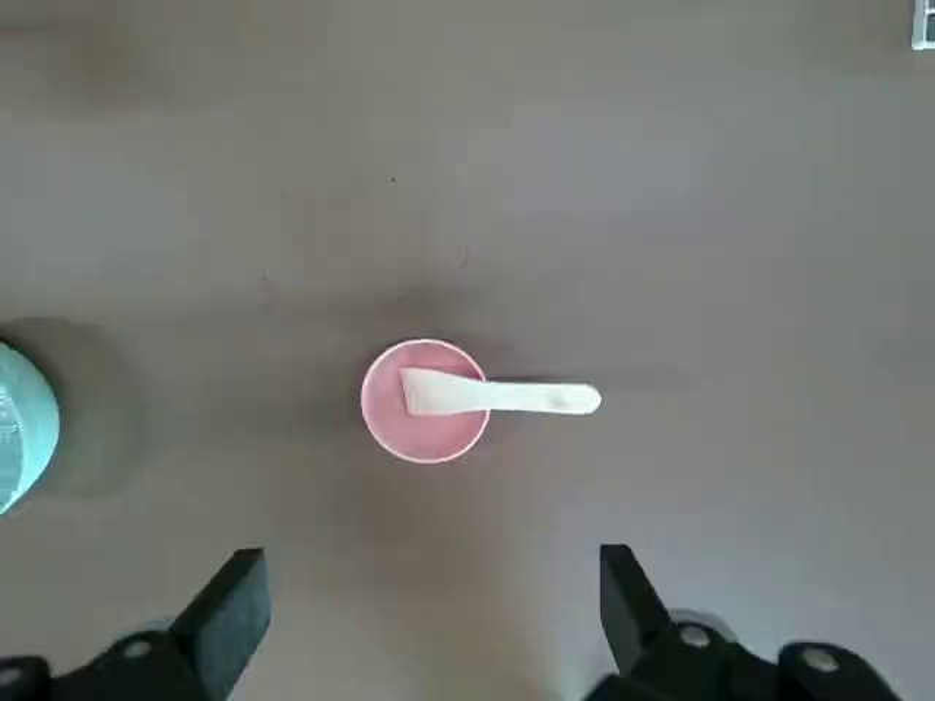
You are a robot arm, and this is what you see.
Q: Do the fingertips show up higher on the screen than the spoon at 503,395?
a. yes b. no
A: b
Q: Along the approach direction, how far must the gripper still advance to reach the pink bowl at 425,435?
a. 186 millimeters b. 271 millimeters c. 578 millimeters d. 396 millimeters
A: d
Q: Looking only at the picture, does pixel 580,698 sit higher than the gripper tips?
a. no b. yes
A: a
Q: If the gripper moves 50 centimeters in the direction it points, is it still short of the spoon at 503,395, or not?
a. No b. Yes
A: a
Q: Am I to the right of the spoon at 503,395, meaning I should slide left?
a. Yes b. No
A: b
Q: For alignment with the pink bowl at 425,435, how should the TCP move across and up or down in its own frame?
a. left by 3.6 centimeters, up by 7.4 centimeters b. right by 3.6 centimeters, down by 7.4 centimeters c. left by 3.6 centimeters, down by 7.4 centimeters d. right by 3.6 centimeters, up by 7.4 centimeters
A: c
